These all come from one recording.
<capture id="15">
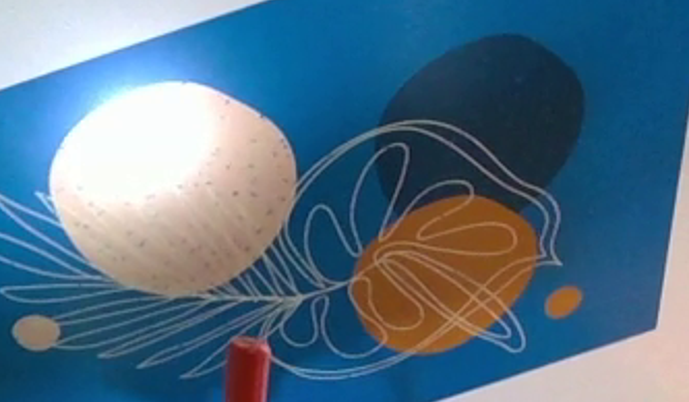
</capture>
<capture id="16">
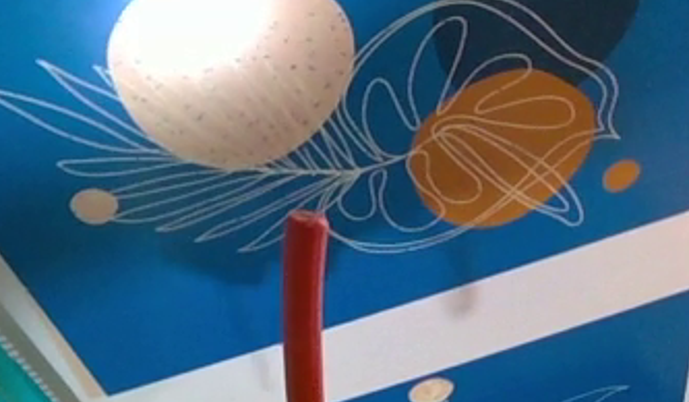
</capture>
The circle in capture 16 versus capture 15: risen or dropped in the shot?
Risen
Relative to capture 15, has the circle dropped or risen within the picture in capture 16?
Risen
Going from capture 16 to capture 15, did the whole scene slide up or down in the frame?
Down
